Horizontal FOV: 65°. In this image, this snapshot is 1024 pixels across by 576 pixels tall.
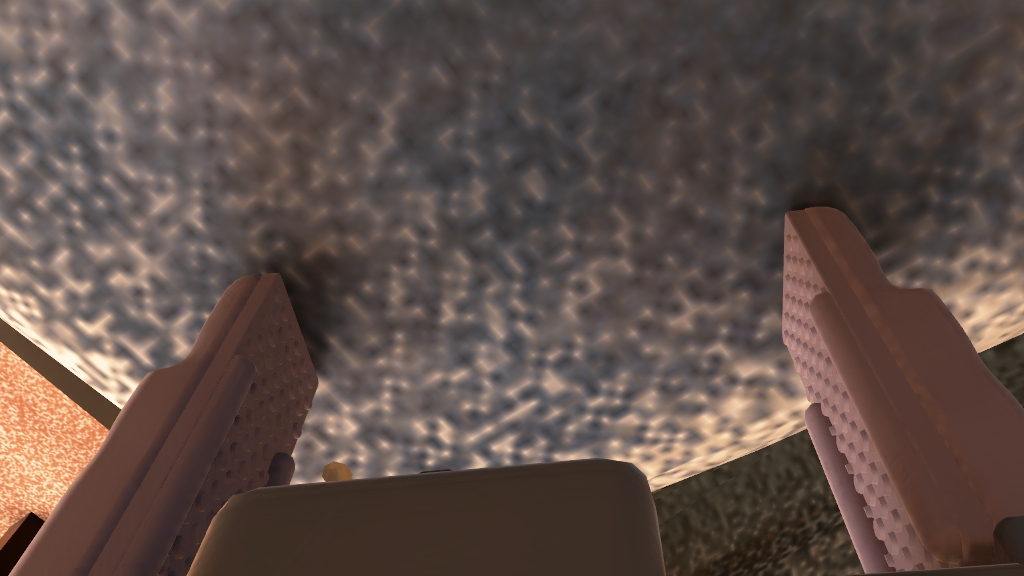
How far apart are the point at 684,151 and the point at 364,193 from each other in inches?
2.33

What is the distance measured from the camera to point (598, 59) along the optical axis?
13.6cm

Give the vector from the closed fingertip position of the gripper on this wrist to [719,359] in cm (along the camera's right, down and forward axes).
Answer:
(3.8, 1.2, 0.5)

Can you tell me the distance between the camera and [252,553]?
53mm

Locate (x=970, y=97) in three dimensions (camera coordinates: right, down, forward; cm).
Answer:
(7.6, -3.2, 13.4)

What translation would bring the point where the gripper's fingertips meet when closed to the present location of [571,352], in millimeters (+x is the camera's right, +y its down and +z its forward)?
(8, 10, 7)

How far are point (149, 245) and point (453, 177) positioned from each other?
0.208 feet

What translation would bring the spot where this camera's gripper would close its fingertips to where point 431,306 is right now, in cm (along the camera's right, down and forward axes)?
(-2.0, 0.1, 0.4)

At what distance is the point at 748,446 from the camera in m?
0.19

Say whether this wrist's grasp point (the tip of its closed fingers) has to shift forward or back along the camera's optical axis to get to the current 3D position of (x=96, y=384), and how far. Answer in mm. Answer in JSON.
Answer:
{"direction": "forward", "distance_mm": 29}

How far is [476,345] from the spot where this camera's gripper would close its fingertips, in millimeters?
16

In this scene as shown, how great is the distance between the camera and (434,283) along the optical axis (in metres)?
0.16

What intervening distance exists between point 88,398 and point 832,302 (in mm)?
844

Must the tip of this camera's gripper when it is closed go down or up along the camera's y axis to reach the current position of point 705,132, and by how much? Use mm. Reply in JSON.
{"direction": "up", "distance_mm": 30}

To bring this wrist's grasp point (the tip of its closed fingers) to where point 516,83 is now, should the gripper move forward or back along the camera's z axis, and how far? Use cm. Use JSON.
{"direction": "back", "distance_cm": 2.0}

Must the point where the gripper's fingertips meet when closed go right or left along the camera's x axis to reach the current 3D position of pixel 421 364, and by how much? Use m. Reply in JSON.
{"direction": "left", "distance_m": 0.023}

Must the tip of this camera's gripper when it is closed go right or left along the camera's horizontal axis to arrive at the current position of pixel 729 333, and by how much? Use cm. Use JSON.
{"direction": "right", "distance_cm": 3.9}

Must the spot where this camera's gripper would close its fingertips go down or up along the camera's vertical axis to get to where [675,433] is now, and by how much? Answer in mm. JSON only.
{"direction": "down", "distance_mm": 29}

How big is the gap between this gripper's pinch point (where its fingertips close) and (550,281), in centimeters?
0.5

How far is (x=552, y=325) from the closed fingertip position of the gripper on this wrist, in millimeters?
7
